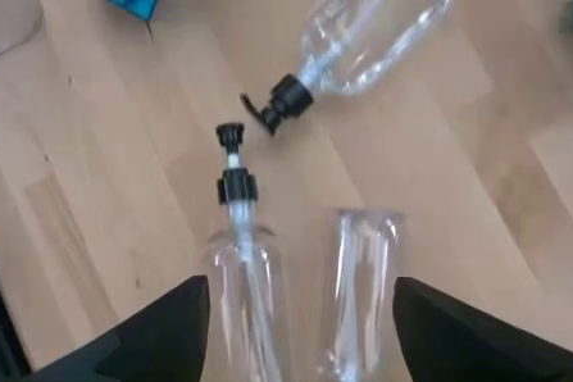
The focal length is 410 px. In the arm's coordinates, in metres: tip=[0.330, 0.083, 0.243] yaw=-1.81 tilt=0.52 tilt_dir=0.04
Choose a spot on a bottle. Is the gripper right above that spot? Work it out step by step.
Bottle: pixel (245, 341)
Where the gripper would land: (326, 291)
Offset right in the picture ≈ -0.060 m
Offset up in the picture ≈ -0.038 m
Picture right, in the arm's axes = (cos(yaw), sin(yaw)) = (cos(-1.81), sin(-1.81)) = (-0.237, -0.972)
Picture up, in the arm's axes = (-sin(yaw), cos(yaw)) = (0.972, -0.237)
Move = offset right × picture right + offset up × picture up = -0.060 × (-0.237, -0.972) + (-0.038) × (0.972, -0.237) = (-0.023, 0.067) m
New position = tip + move = (0.330, 0.083) + (-0.023, 0.067) = (0.307, 0.150) m
Length of the move = √((-0.023)² + 0.067²) = 0.071 m
Lined up (within 0.02 m)? 0.071 ≥ 0.02, so no
